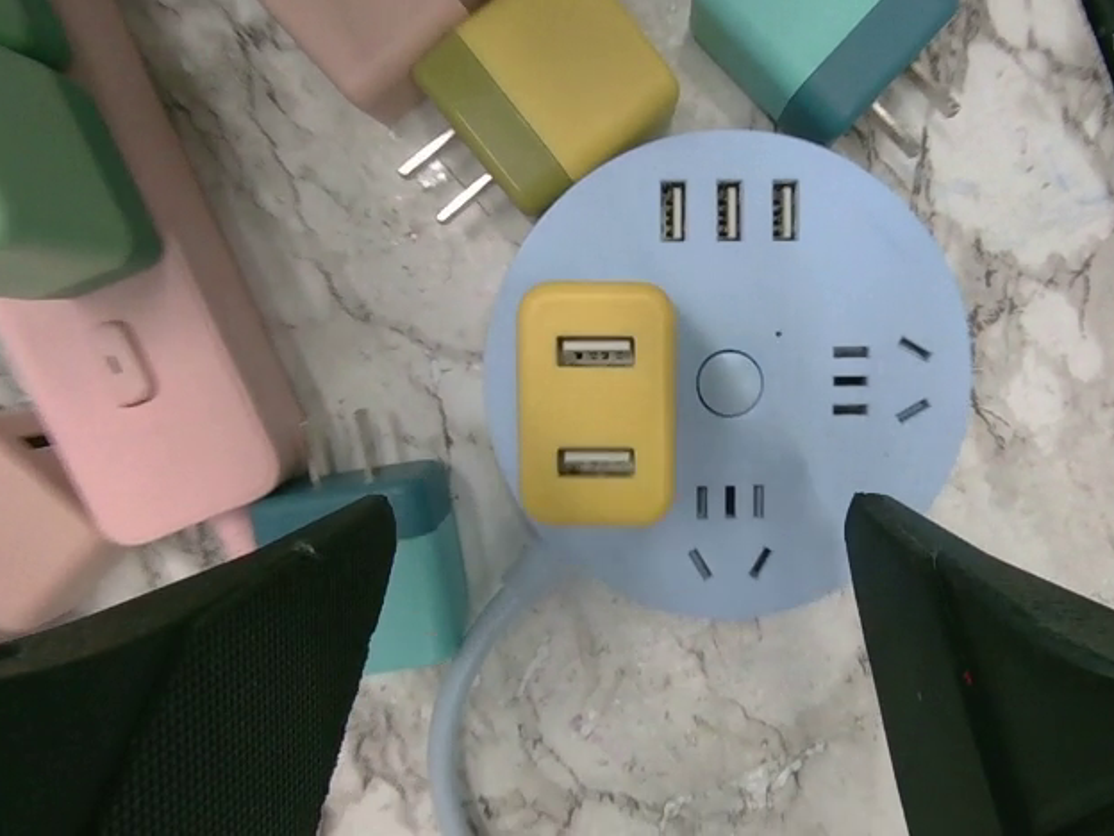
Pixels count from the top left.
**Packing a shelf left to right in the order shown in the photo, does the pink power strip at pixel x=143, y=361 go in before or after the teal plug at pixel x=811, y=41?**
before

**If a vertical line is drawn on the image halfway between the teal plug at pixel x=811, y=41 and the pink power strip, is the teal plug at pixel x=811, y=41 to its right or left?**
right

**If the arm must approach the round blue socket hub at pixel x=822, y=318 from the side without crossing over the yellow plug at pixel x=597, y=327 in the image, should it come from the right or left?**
right

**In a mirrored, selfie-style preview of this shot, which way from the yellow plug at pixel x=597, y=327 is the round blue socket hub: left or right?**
left

